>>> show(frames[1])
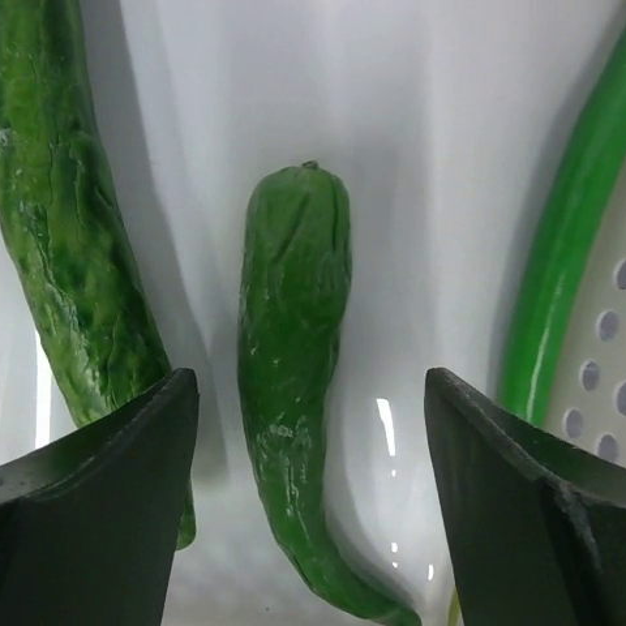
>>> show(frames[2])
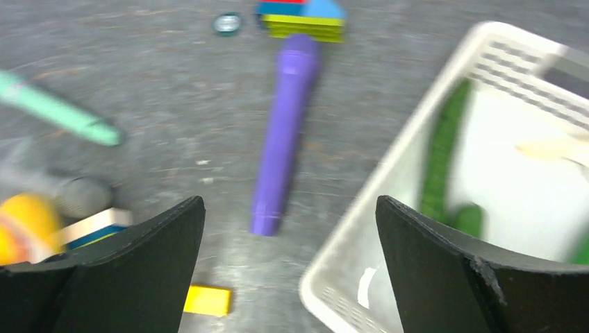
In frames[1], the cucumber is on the left.
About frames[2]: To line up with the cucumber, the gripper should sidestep right.
